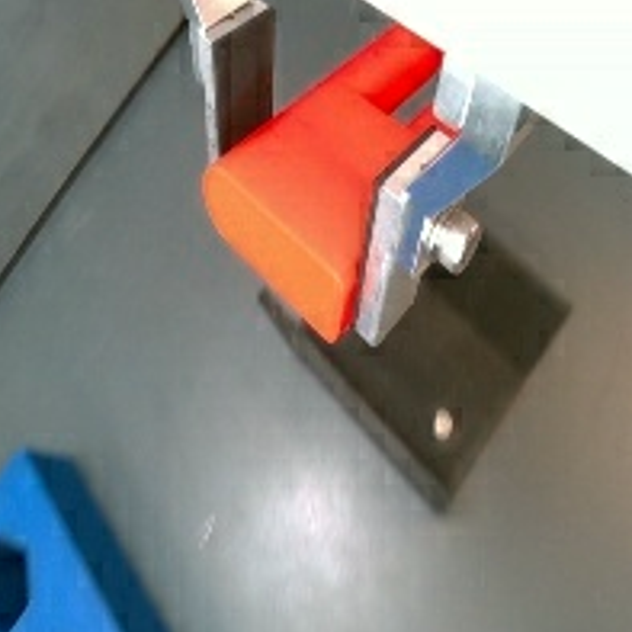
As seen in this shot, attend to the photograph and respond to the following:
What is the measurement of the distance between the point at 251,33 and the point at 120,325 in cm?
25.7

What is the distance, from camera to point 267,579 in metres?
0.300

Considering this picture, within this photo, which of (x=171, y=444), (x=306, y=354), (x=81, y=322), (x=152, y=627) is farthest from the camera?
(x=81, y=322)

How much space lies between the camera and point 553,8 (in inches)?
2.65

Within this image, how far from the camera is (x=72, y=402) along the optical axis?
350 millimetres

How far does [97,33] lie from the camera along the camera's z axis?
1.225 feet

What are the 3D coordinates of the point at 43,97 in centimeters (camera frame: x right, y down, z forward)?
(-20.7, -12.4, 36.6)

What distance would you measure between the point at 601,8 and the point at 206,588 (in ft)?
0.997

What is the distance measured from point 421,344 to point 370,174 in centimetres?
17.1

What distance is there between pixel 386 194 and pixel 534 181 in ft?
0.823

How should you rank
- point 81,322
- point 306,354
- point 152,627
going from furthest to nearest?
point 81,322, point 152,627, point 306,354

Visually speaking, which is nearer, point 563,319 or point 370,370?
point 563,319

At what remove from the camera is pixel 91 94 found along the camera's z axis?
380 mm

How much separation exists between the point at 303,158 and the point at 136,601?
0.242 meters

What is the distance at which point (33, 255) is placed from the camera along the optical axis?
0.385 m

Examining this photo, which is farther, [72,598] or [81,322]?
[81,322]

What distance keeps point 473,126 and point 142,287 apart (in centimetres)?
30.3

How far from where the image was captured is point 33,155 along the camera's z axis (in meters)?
0.371

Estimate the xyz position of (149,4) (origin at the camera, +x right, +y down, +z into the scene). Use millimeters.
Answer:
(-130, -182, 385)

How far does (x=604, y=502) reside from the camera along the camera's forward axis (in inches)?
11.00

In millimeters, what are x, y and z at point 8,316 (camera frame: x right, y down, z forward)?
(-243, 0, 376)

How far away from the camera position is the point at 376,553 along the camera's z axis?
29.3cm

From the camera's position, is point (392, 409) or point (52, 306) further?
point (52, 306)
